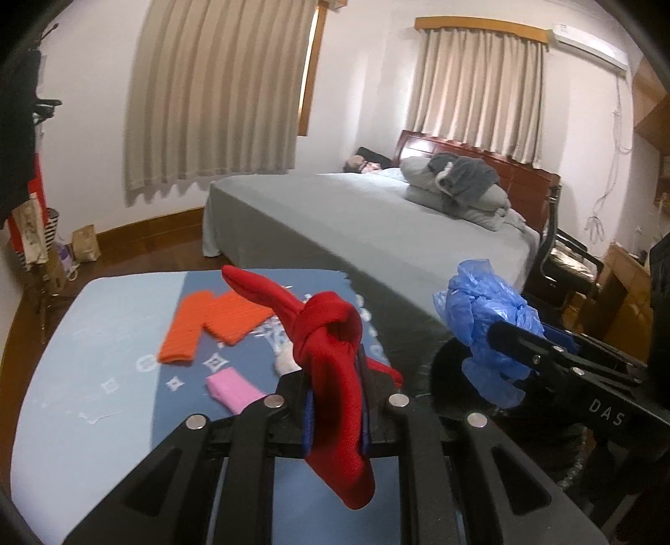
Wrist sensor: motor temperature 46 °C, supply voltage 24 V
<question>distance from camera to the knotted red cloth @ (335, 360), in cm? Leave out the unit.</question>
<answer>8.5</answer>
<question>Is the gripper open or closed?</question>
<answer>Closed on something</answer>
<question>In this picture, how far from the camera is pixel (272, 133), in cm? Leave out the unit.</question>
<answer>194.3</answer>
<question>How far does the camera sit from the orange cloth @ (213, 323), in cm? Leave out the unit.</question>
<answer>33.9</answer>
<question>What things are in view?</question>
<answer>A bed with bedding, curtains, an air conditioner, a chair, a blue plastic bag, a covered table, and red, orange and pink cloth items are in view.</answer>
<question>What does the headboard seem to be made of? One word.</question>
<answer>Wood</answer>
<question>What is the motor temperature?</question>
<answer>46 °C</answer>
